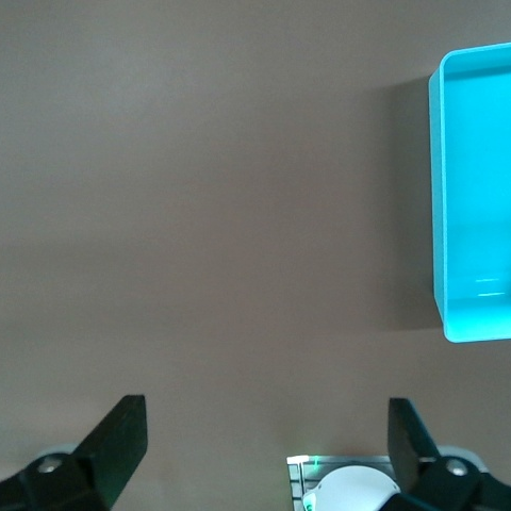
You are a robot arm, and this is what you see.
[request] To point the jaws dead-on at the bin at 440,213, how much should they move horizontally and vertically in the gripper's frame?
[reply] 179 millimetres right, then 74 millimetres up.
[request] how far forward must the claw go to be level with the bin at 440,213
[reply] About 325 millimetres.
